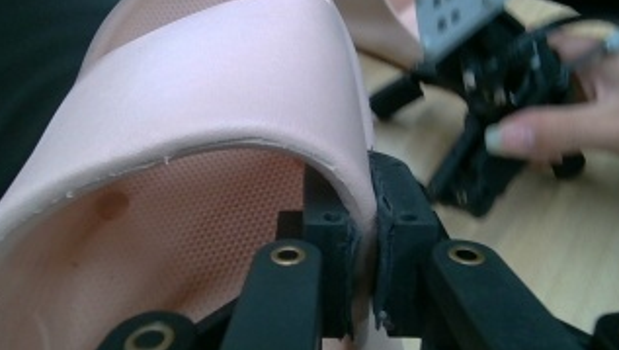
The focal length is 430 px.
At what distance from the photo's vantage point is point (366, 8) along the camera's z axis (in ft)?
1.167

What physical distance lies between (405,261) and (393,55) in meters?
0.319

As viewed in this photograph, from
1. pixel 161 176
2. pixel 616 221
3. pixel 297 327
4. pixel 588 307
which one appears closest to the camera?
pixel 297 327

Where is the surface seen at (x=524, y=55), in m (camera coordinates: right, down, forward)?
(0.108, -0.060, 0.211)

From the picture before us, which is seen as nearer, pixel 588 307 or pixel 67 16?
pixel 67 16

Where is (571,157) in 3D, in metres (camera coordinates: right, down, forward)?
(0.183, -0.012, 0.294)

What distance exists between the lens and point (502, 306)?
0.059m

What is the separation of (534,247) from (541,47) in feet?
0.418

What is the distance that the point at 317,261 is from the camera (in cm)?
7.0

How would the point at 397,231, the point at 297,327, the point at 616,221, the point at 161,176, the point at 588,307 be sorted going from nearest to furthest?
the point at 297,327, the point at 397,231, the point at 161,176, the point at 588,307, the point at 616,221

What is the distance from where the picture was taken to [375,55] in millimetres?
385

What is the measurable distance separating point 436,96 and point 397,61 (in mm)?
48

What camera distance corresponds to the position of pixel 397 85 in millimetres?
312

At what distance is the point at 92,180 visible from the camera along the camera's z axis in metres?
0.078

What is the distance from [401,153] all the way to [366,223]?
243mm

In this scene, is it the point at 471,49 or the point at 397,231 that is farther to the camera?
the point at 471,49

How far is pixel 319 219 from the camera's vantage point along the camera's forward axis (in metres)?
0.078

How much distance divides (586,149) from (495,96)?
5.4 cm

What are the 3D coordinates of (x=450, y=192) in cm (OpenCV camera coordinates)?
(8.0, 1.0, 24.1)

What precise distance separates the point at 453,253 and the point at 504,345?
2.1 cm

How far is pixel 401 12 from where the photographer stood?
390 mm

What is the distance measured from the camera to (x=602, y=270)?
265 mm

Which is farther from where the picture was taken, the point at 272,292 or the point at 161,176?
the point at 161,176
